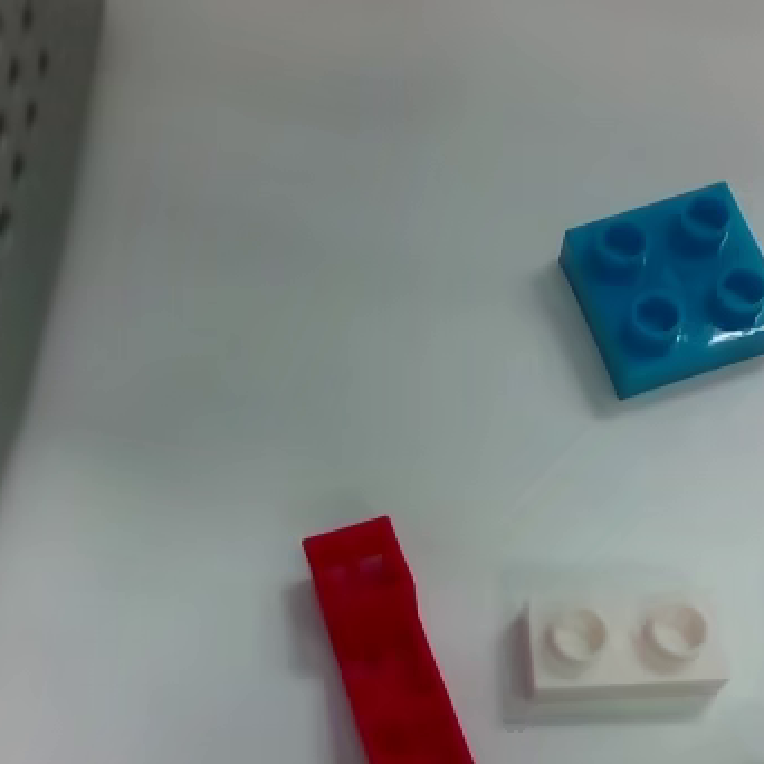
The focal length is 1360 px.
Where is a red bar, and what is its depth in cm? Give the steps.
Pixel: (387, 700)
Endpoints: (345, 685), (434, 656)
Span in pixels = sqrt((434 - 345)^2 + (685 - 656)^2) = 94 px
Physical span ≈ 1.5 cm
Distance from the camera = focal length * physical span / span in pixels = 1360 * 1.5 / 94 = 21.7 cm
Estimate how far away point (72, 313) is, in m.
0.253
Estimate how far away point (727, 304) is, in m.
0.236
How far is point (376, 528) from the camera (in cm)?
22.6
